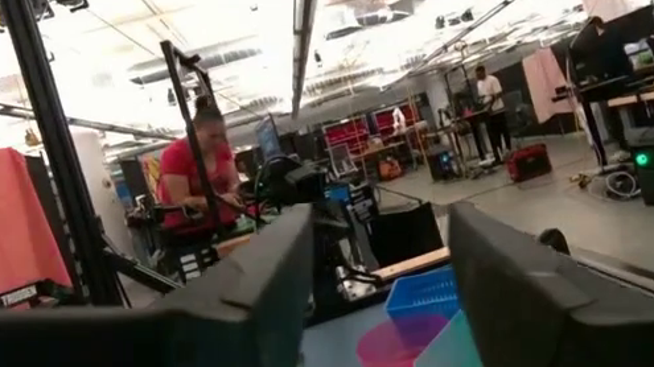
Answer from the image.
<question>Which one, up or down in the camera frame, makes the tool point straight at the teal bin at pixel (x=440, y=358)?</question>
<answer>down</answer>
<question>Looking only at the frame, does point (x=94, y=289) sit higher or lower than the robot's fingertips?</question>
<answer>lower</answer>
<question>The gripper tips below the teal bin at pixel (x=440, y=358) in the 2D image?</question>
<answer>no</answer>
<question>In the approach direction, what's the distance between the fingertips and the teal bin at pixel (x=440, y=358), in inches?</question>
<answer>9.2 inches</answer>
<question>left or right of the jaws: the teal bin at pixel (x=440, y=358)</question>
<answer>right</answer>
